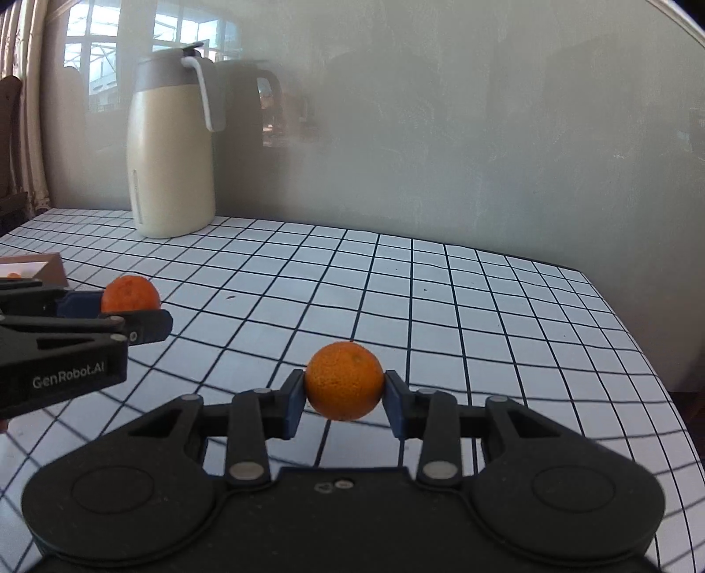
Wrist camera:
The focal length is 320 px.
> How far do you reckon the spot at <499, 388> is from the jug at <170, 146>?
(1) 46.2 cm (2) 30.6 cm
(1) 46.2 cm
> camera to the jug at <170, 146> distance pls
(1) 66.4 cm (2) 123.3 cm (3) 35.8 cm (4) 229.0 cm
(3) 35.8 cm
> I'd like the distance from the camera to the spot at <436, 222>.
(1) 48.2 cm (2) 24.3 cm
(1) 48.2 cm
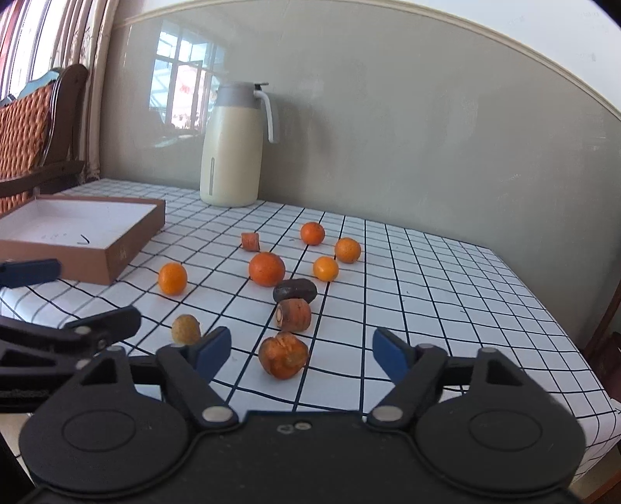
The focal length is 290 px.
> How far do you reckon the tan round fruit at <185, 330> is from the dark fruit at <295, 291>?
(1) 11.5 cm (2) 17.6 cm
(1) 11.5 cm
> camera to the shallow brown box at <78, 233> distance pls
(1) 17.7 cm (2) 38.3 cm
(2) 38.3 cm
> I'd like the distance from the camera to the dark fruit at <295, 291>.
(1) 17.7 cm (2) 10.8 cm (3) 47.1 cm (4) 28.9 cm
(4) 28.9 cm
